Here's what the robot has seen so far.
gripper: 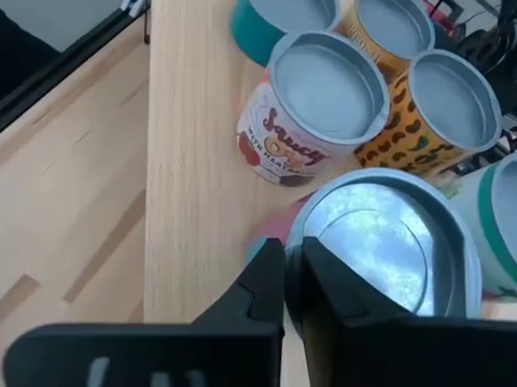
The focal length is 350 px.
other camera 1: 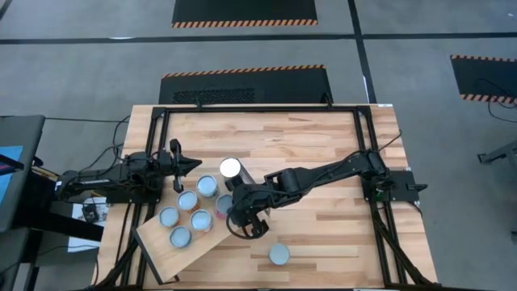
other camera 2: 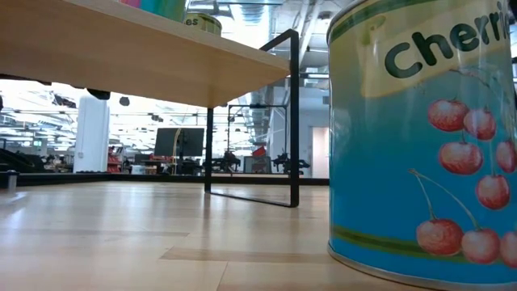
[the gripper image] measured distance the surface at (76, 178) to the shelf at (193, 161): 0.176 m
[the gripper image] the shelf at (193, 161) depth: 0.192 m
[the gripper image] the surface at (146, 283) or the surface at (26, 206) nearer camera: The surface at (146, 283)
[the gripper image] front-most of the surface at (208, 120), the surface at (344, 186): The surface at (344, 186)
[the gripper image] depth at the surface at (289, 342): 0.178 m
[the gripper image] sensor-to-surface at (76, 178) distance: 0.312 m
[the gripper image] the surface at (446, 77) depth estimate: 0.200 m
